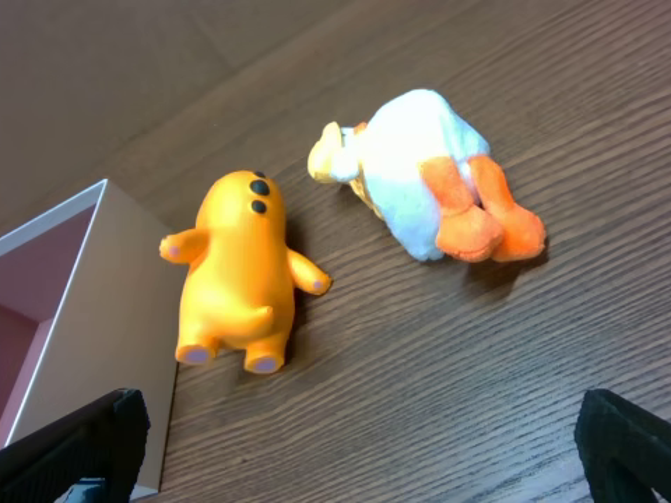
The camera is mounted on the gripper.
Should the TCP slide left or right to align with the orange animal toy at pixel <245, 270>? left
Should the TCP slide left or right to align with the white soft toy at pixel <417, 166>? right
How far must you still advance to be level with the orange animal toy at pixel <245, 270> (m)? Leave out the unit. 0.16
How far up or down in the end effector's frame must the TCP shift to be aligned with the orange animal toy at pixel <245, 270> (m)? 0.05 down
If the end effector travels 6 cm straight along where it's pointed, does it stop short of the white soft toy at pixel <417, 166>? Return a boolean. true
